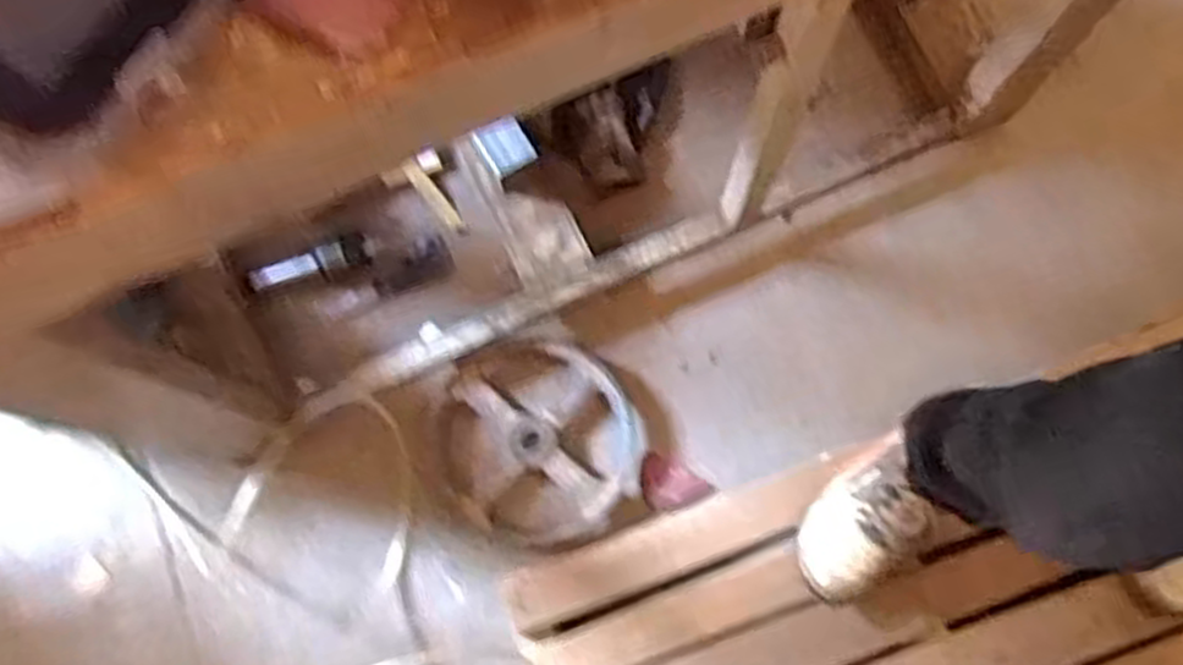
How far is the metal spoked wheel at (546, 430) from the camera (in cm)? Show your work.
Endpoints: (433, 443), (647, 443)
True span ≈ 27.5 cm
Span in pixels = 647 − 433 = 214 px
Focal length ≈ 950 px
Distance = focal length × true span ÷ span in pixels = 950 × 27.5 ÷ 214 = 122.1 cm
